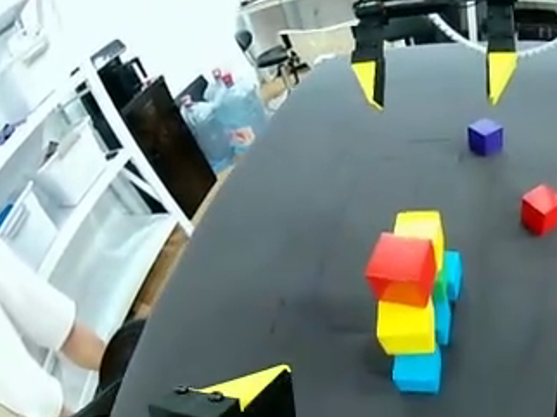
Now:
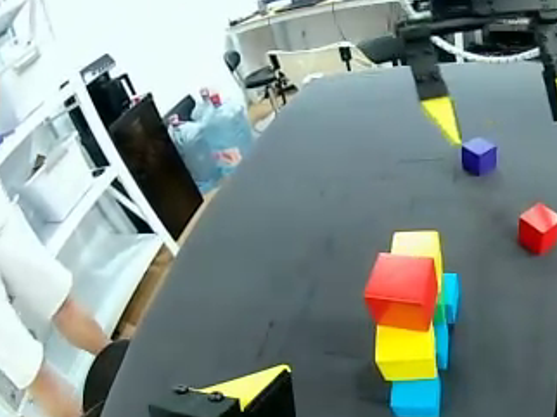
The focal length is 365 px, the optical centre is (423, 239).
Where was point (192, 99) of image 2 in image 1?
[205, 79]
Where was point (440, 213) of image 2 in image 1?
[444, 193]
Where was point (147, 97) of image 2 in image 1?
[159, 80]
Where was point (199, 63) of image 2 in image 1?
[209, 44]
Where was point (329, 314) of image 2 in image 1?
[336, 291]
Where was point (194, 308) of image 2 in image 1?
[207, 287]
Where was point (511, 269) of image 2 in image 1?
[513, 249]
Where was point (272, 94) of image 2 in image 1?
[285, 72]
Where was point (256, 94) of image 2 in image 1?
[269, 73]
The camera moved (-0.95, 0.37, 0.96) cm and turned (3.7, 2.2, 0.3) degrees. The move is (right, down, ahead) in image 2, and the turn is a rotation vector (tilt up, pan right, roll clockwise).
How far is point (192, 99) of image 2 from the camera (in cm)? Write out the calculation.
Match in image 1: (205, 79)
Lens distortion: too large to triangulate
Estimated depth ~ 199.4 cm
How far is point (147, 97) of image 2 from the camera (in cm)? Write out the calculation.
Match in image 1: (159, 80)
Lens distortion: too large to triangulate
Estimated depth ~ 131.0 cm
